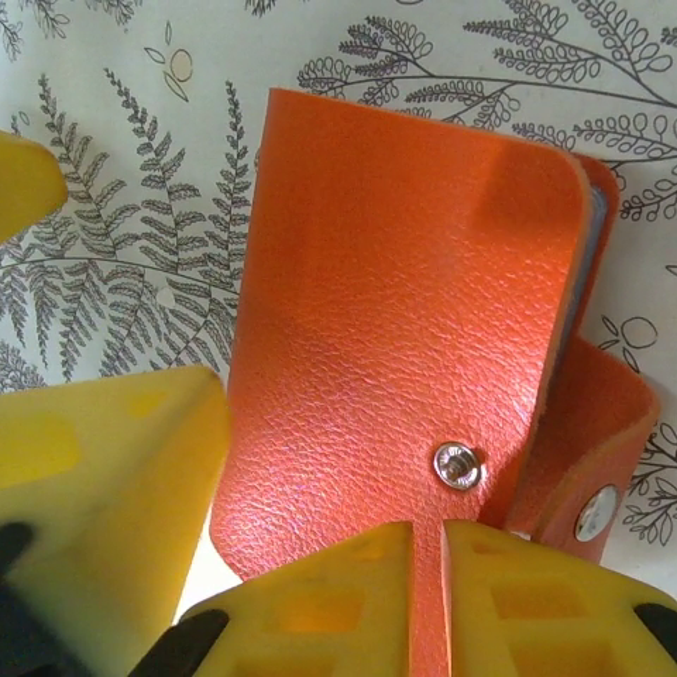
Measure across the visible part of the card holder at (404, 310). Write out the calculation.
True span ≈ 8.2 cm
Edge pixels: (232, 364), (651, 425)
Span in the image = √((651 - 232)² + (425 - 364)²) = 423 px
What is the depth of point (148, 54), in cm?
13.5
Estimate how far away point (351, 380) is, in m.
0.10
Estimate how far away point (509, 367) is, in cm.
8.0
